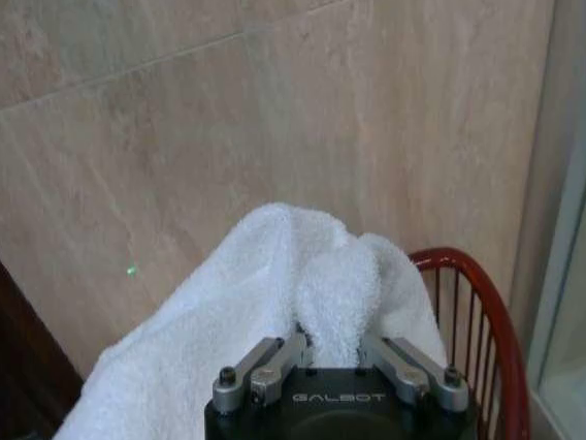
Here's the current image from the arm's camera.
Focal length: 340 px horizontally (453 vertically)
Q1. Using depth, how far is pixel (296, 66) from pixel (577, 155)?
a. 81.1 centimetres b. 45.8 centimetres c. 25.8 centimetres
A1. c

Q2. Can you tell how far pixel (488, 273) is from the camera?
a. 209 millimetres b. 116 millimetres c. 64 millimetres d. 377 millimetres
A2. d

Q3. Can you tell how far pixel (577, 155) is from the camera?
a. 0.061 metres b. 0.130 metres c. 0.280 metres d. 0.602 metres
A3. c

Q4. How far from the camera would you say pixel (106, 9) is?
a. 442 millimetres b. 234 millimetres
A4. b

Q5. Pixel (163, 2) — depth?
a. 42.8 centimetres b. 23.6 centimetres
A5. b

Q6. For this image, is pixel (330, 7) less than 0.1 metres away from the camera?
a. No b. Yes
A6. a

